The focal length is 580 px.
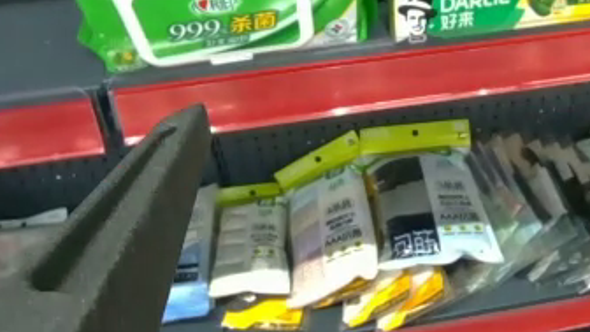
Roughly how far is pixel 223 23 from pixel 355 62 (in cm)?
9.7

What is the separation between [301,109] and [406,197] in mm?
426

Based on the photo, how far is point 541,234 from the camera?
2.889 feet

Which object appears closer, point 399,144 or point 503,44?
point 503,44

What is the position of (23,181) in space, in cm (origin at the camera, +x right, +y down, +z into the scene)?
(-38.0, 2.1, 89.0)

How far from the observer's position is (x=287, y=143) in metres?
0.898

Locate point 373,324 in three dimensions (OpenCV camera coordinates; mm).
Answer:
(114, 223, 814)

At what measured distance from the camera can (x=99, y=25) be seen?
15.28 inches

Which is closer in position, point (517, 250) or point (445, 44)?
point (445, 44)

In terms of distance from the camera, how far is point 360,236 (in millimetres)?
797

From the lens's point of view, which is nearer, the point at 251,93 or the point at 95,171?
the point at 251,93

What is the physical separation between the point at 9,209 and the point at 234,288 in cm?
36.6

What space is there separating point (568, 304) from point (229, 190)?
57.0 cm

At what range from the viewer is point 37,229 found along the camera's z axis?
0.842 metres

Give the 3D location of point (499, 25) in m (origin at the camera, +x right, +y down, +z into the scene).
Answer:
(0.157, -0.108, 0.419)

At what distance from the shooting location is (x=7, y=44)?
1.578 ft

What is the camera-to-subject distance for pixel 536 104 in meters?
0.921

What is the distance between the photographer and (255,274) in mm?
801

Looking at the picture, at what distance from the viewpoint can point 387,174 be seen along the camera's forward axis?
2.786 ft

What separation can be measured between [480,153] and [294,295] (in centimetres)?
37.8

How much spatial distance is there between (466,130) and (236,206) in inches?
14.78
